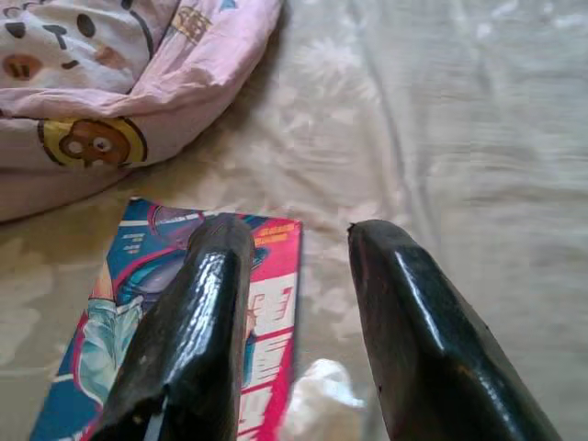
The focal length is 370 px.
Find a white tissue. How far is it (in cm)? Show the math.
Location: (323, 412)
Endpoints: (290, 400), (361, 400)
Apparent span = 361 − 290 = 71 px
True span ≈ 4.6 cm
Depth = focal length × true span ÷ apparent span = 370 × 4.6 ÷ 71 = 24.0 cm
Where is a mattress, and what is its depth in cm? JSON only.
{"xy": [432, 117], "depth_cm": 41.4}
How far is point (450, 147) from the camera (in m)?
0.39
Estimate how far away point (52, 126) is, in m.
0.28
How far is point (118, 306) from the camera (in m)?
0.26
